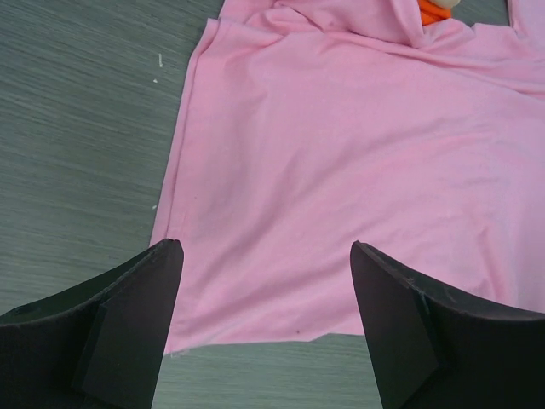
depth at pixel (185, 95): 27.5 centimetres.
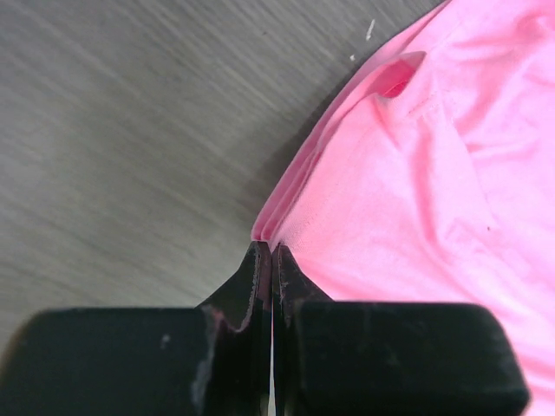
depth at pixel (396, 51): 18.4 centimetres.
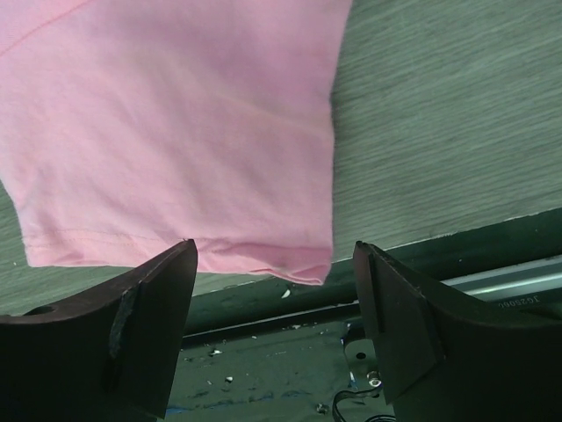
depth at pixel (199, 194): 18.7 centimetres.
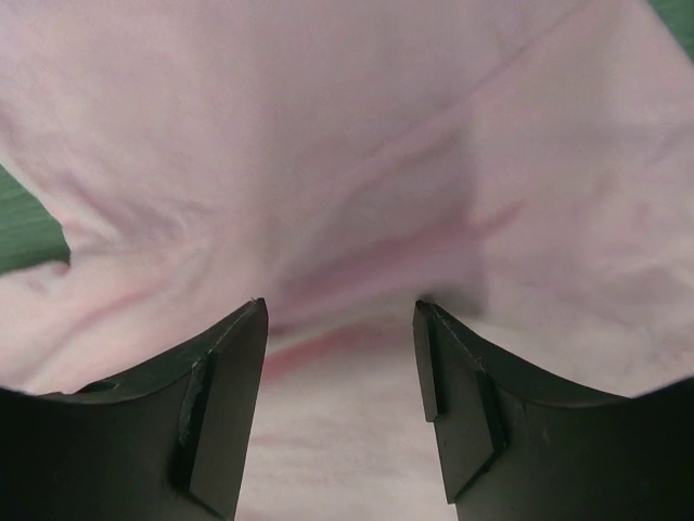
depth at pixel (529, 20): 12.2 centimetres.
